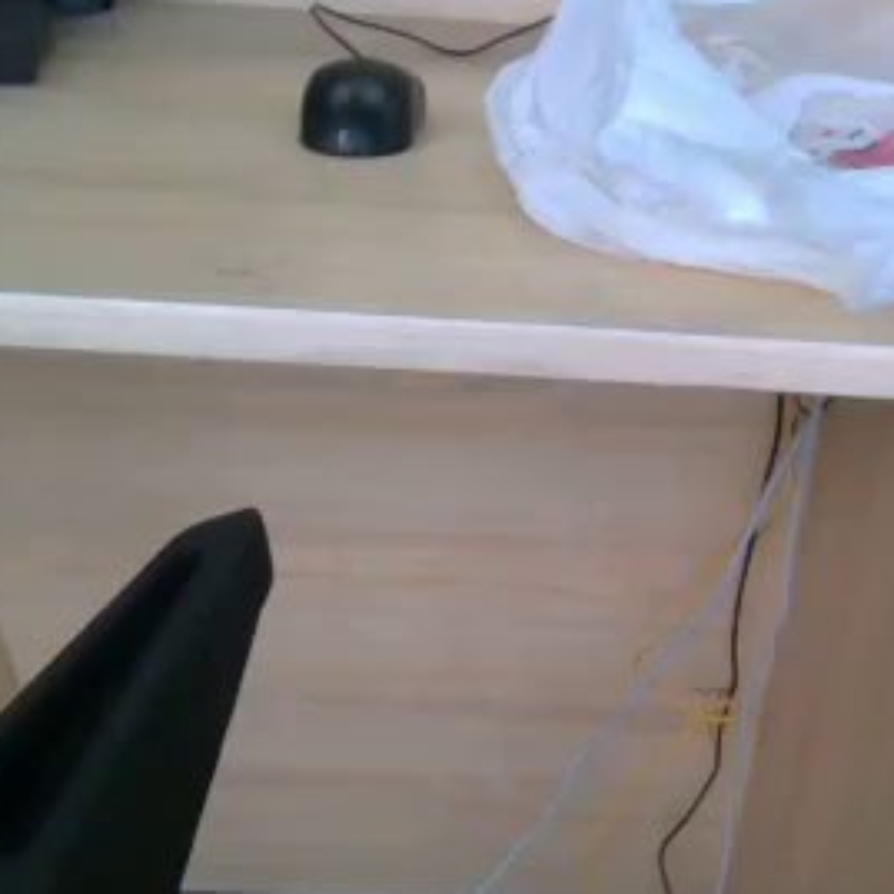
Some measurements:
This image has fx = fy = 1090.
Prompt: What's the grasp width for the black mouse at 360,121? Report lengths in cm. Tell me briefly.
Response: The black mouse at 360,121 has a width of 5.2 cm.

